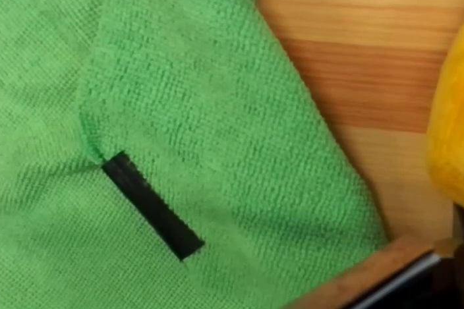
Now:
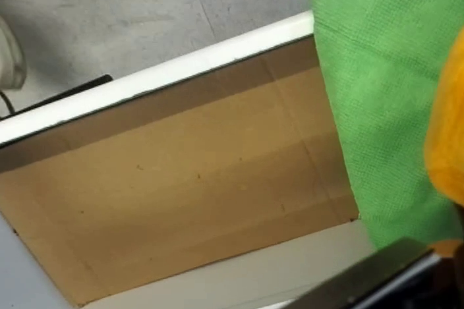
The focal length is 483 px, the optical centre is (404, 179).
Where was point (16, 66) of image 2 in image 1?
out of view
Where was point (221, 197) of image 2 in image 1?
out of view
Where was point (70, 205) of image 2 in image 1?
out of view
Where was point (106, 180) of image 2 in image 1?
out of view
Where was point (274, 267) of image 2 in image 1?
out of view
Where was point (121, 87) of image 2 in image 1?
out of view
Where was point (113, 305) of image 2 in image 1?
out of view
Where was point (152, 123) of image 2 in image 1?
out of view
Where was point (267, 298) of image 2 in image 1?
out of view
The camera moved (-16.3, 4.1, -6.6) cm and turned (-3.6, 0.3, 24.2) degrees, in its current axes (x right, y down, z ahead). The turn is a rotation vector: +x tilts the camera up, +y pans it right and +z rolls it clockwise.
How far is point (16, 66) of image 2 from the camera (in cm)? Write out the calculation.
Same point in image 1: out of view, so can't triangulate
Estimated depth ≈ 82.9 cm
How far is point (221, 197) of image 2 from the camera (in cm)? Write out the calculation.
Same point in image 1: out of view, so can't triangulate
Estimated depth ≈ 40.0 cm
